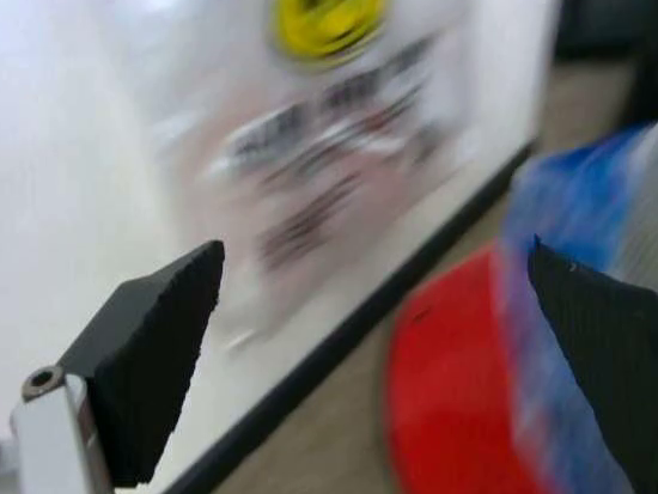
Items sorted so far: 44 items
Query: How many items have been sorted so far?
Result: 44 items
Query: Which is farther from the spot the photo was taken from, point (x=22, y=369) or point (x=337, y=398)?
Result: point (x=337, y=398)
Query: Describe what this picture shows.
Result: A blurry close-up shows two dark gripper fingers in front of a white surface with a clear printed package on it, next to a red object and some blue plastic-like material.
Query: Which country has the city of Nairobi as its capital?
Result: Nairobi is the capital of Kenya.
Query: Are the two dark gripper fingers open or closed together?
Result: The gripper fingers are open, with a wide gap between them.
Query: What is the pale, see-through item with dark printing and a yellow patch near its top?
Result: It looks like a clear plastic bag or package with printing on it.
